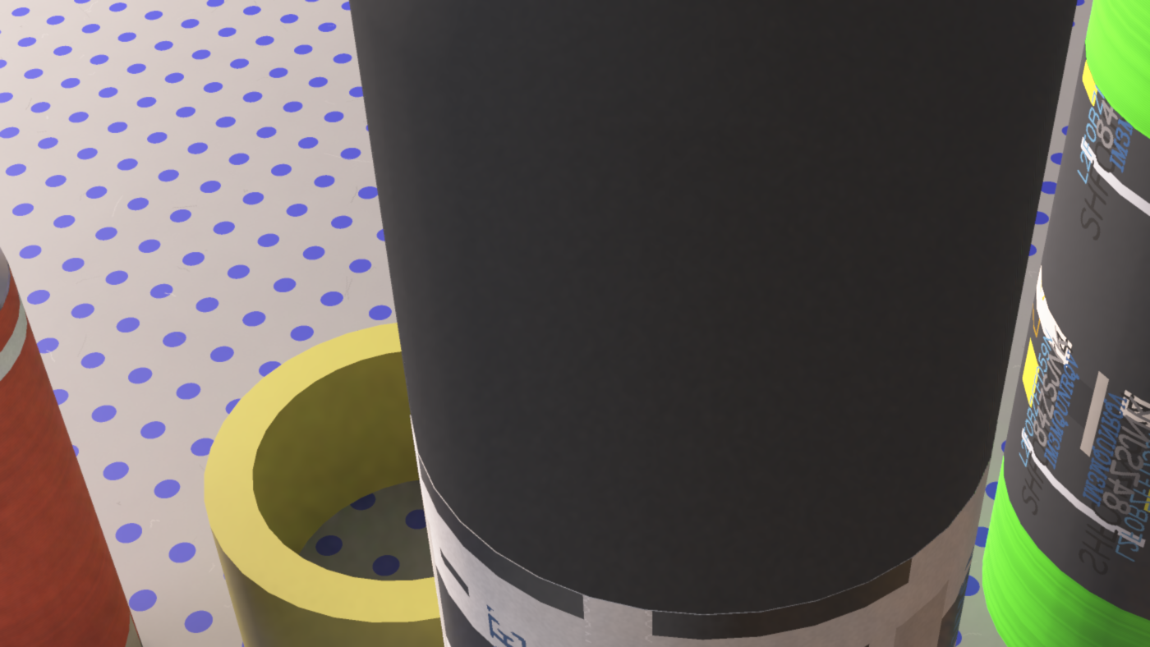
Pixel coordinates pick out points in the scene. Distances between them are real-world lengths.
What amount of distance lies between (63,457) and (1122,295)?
0.216 metres

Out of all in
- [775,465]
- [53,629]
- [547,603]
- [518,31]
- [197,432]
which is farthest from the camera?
[197,432]

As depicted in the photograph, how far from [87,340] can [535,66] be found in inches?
14.23

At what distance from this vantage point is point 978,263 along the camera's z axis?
0.615 feet

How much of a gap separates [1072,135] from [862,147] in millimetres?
169

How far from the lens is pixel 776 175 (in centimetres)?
16.5

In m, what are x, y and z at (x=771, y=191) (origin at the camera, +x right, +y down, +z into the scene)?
(0.020, -0.014, 0.166)

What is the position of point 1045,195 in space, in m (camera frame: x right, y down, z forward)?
(0.155, -0.042, 0.529)

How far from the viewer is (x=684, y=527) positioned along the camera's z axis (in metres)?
0.201

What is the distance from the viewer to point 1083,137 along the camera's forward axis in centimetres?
30.9

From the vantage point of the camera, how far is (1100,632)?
0.361 metres

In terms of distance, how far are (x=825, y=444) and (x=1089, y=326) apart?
0.486ft

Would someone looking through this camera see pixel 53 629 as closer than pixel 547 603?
No

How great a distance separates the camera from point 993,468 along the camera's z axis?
0.439m

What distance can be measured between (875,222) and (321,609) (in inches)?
8.33

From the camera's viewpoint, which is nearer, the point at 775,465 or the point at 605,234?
the point at 605,234

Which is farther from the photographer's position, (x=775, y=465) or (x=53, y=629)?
(x=53, y=629)

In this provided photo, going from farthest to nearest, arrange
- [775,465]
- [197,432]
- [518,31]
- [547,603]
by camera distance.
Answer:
[197,432] > [547,603] > [775,465] > [518,31]

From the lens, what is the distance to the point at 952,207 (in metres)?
0.177

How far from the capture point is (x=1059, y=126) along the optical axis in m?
0.558

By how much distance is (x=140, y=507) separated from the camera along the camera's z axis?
1.446 ft

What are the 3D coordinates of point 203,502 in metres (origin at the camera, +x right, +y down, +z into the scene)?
(-0.102, 0.049, 0.441)

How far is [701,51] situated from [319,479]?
0.934 ft
